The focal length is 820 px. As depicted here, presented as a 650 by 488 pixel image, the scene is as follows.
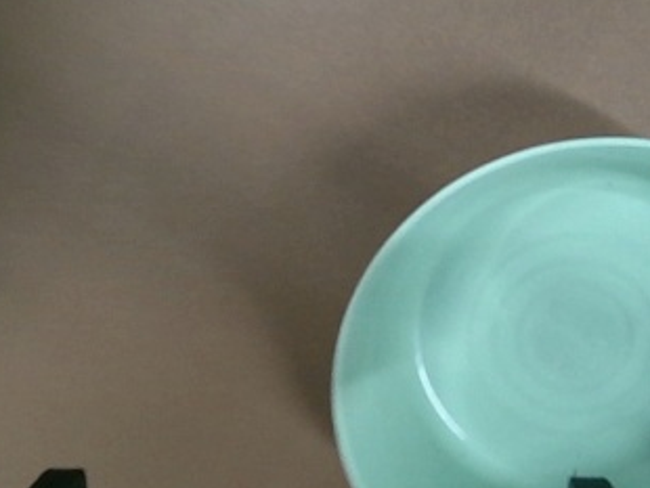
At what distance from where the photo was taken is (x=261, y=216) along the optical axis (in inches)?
9.09

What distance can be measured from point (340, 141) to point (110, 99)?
0.07 m

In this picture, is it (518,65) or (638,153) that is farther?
(518,65)

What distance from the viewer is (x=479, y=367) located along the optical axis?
22.9 cm

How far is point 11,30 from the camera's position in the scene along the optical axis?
23.0cm

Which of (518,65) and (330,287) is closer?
(518,65)

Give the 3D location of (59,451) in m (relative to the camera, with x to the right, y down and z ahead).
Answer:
(-0.081, 0.064, 0.258)

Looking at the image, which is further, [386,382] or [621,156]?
[386,382]

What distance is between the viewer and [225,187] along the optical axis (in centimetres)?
23.1

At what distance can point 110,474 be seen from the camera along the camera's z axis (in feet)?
0.84

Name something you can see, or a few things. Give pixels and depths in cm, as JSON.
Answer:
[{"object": "bowl", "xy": [604, 331], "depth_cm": 22.1}]

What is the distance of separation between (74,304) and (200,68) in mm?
80

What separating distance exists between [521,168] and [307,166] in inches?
2.39

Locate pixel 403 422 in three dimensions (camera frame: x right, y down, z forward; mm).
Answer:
(21, 48, 220)

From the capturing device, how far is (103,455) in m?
0.26

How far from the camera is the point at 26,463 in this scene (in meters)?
0.26

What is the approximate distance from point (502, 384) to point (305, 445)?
0.06 metres

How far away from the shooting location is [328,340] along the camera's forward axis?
0.776 feet
